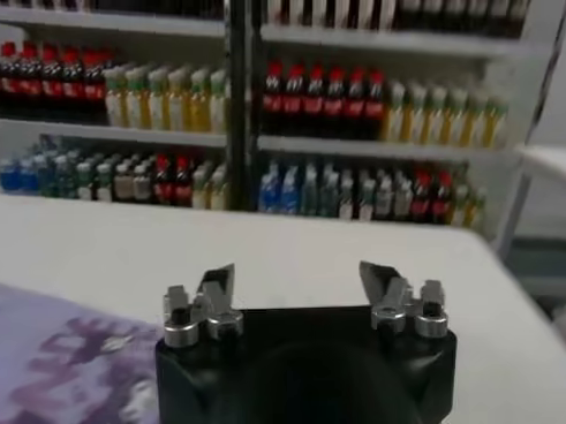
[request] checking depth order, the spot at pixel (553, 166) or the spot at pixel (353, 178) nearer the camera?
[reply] Should be the spot at pixel (553, 166).
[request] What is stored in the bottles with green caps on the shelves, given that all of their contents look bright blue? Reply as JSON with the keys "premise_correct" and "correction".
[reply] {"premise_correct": false, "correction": "The contents of the green-capped bottles look yellow, not bright blue; I can't tell exactly what the drink is."}
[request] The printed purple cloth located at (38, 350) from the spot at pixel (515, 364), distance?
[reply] Approximately 430 mm.
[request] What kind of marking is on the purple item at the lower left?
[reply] It has a blotchy print in darker purple and pale shades.
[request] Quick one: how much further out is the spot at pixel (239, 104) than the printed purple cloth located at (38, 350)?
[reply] 904 mm behind.
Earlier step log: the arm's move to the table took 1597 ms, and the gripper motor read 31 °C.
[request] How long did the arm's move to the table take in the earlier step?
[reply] The arm's move to the table took 1597 ms.
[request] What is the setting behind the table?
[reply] Behind the white table are store-style shelves stocked with rows of bottled drinks.
